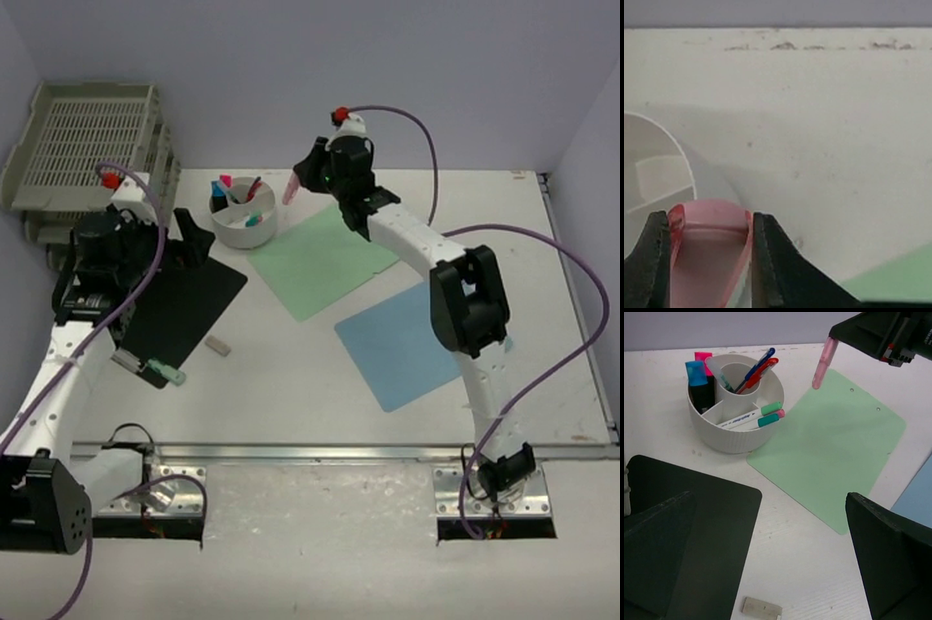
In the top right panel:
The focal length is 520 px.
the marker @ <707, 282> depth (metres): 0.153
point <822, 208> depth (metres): 0.336
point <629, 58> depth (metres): 0.447
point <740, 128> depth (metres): 0.380
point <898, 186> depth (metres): 0.325
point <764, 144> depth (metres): 0.368
